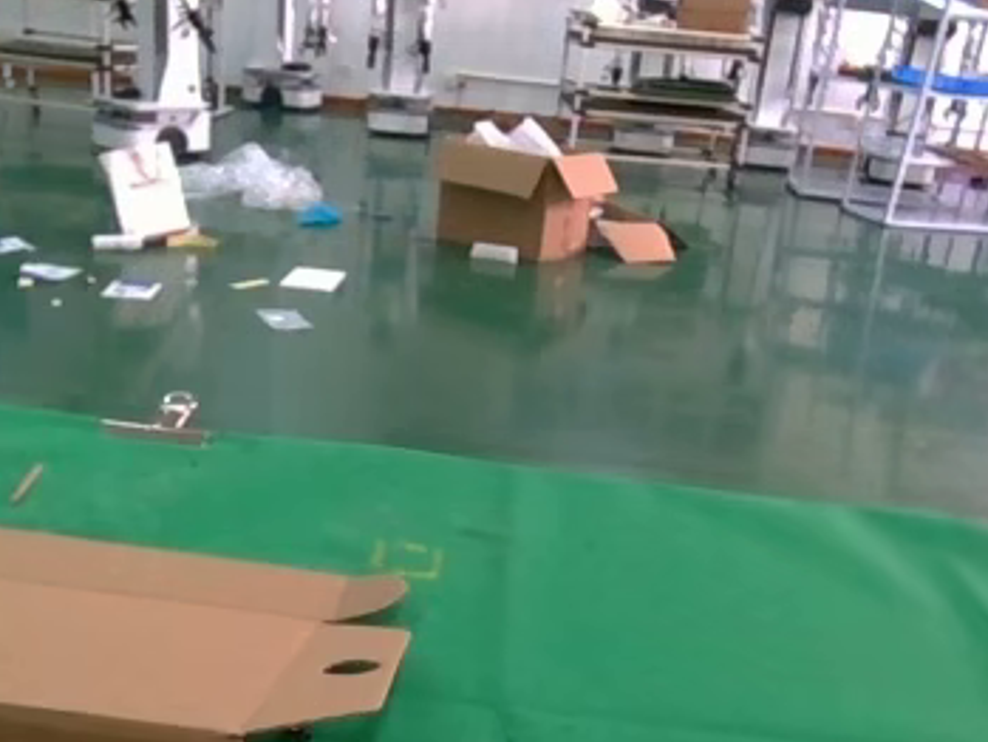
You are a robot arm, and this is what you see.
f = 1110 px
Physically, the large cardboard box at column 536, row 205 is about 58.1 centimetres in length.
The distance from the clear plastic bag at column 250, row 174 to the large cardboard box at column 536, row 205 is 136.6 centimetres.
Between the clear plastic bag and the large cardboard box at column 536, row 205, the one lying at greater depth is the clear plastic bag.
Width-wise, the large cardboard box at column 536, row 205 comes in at 35.3 centimetres.
